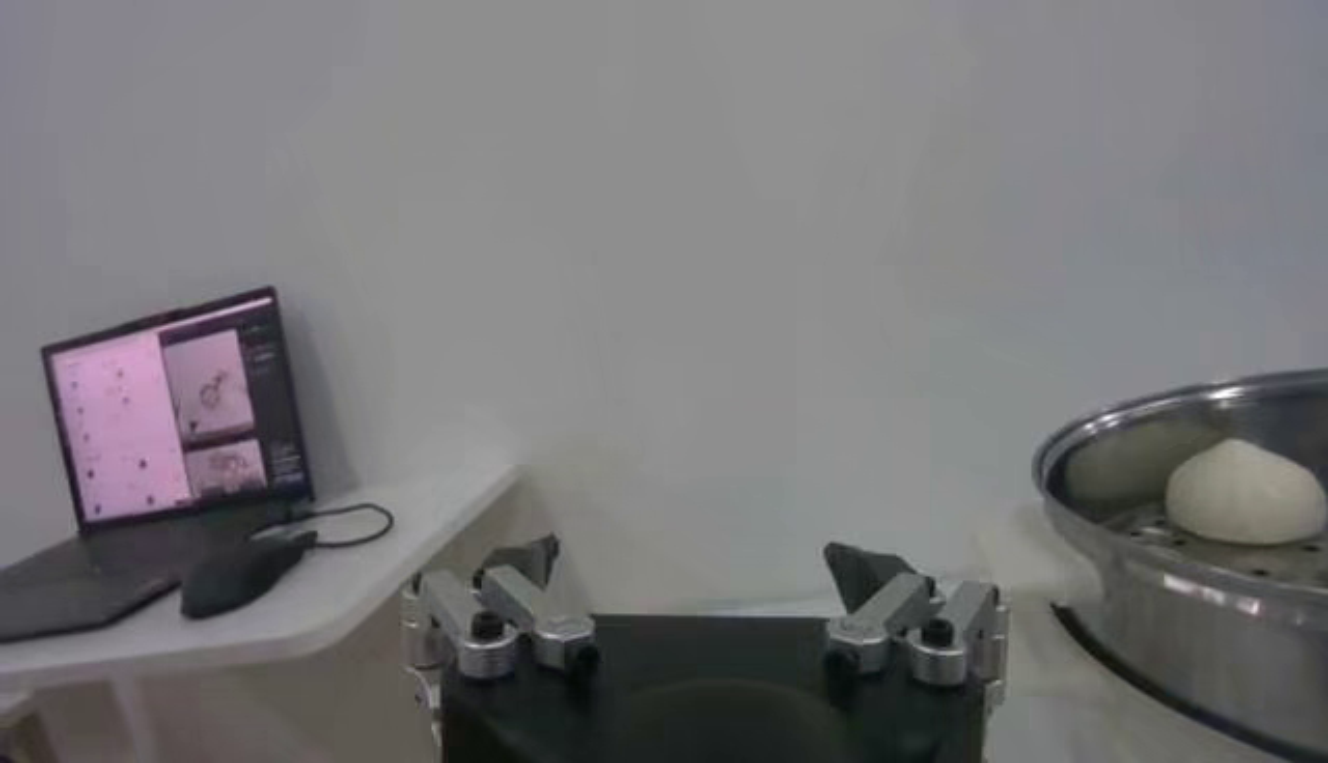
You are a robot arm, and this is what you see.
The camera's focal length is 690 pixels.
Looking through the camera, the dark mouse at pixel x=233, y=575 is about 530mm away.
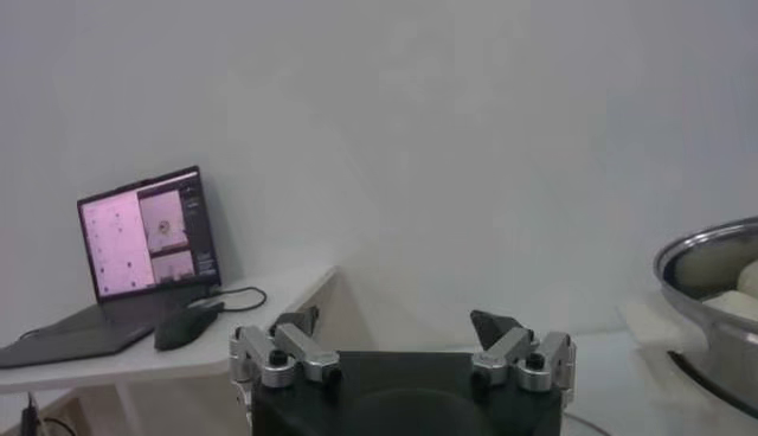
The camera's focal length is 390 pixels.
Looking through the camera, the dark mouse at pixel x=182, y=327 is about 546mm away.
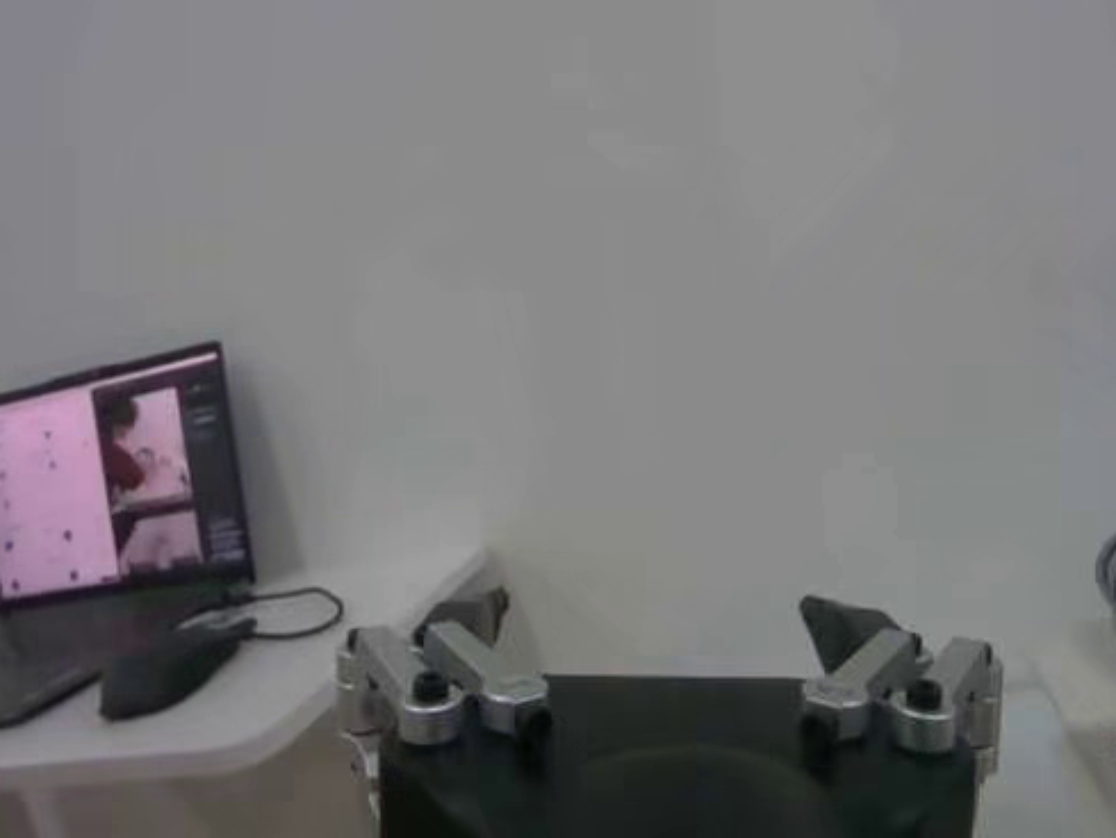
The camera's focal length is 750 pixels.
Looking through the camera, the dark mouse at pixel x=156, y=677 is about 505mm away.
